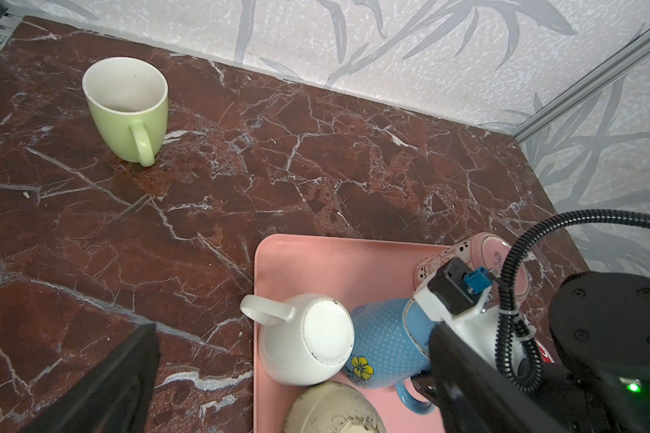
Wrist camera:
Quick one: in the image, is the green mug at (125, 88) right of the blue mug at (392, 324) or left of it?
left
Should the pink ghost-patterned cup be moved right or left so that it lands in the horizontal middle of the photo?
left
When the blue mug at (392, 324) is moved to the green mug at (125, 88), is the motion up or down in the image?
up
